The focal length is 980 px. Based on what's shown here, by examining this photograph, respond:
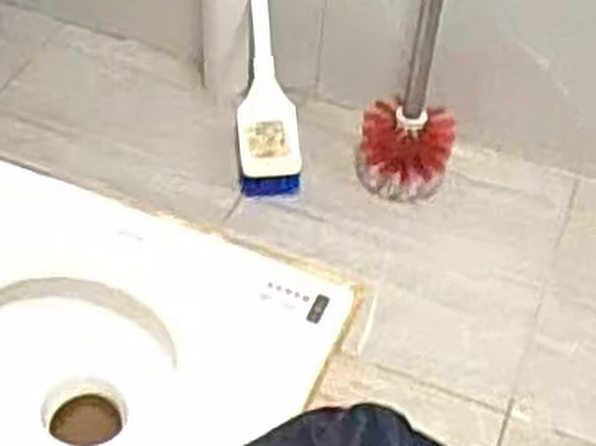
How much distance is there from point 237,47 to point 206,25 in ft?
0.14

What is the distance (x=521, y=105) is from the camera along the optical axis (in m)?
0.94

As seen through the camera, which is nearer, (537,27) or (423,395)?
(423,395)

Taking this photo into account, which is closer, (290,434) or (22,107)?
(290,434)

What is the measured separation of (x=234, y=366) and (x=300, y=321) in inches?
2.84

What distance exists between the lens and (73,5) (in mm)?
1107

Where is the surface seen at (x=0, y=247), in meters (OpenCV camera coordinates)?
(-0.267, 0.022, 0.876)

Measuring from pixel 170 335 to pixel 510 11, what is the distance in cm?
42.5

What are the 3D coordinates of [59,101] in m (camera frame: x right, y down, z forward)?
(-0.247, -0.127, 1.011)

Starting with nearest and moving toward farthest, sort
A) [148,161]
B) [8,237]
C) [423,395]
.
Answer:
[423,395] → [8,237] → [148,161]

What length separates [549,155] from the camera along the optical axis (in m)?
0.95

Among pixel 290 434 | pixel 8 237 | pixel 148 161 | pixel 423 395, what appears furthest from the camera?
pixel 148 161

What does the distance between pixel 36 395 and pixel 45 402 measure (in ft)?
0.04

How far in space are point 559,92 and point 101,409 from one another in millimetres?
544

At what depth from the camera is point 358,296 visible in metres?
0.87

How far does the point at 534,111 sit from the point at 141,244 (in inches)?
15.38

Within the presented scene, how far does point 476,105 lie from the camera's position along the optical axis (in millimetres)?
950

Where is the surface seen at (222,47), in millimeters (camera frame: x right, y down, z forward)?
(-75, -175, 978)

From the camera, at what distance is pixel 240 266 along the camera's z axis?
870 mm

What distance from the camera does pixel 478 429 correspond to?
2.556 ft

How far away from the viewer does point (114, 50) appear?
1051mm

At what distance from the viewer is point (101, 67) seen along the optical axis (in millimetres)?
1040

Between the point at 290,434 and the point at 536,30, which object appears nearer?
the point at 290,434
